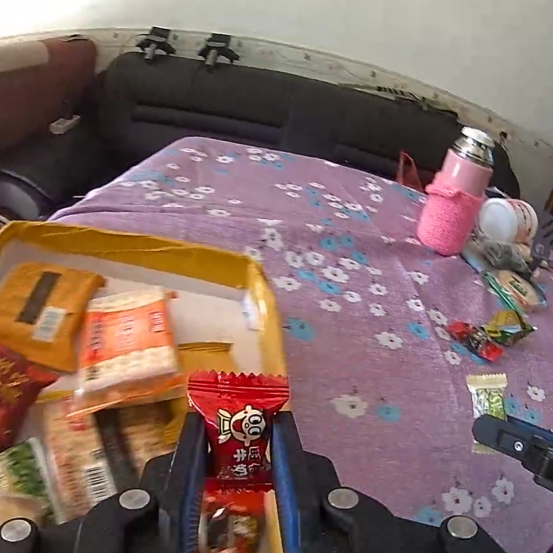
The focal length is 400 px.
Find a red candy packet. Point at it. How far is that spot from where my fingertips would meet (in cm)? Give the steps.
Where the fingertips would meet: at (236, 424), depth ≈ 13.1 cm
Red candy packet: at (236, 405), depth ≈ 11.6 cm
Forward = object depth − fingertip depth = 11.6 − 13.1 = -1.5 cm
Right of the fingertips ≈ 0.0 cm
Down from the fingertips ≈ -1.0 cm
Distance = √(forward² + right² + down²) = √((-1.5)² + 0.0² + (-1.0)²) = 1.8 cm
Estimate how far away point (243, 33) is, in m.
1.383
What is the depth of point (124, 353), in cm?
21.7
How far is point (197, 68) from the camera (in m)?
1.352
